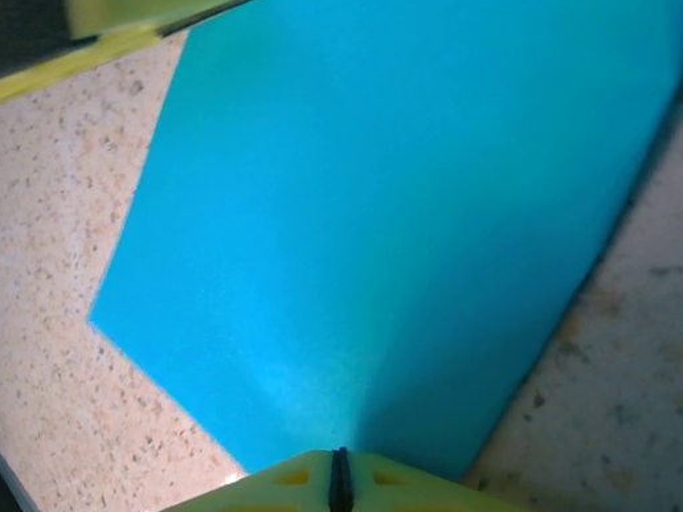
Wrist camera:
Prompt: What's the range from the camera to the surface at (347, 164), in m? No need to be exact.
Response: Depth: 0.09 m.

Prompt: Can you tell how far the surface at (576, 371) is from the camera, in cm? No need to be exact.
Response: Maybe 7 cm.

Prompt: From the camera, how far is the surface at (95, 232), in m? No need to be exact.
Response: The surface at (95, 232) sits about 0.17 m away.

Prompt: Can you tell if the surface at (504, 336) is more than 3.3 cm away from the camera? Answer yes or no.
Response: yes

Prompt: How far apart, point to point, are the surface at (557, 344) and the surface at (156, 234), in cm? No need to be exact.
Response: Straight line: 11 cm.

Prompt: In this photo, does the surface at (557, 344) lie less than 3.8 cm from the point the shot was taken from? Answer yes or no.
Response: no

